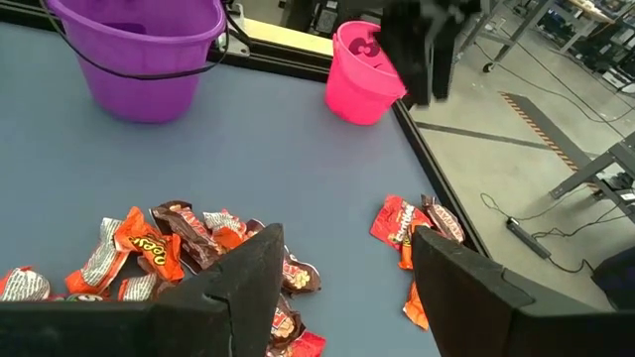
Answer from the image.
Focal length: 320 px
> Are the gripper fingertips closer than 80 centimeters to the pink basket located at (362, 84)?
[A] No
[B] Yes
[B] Yes
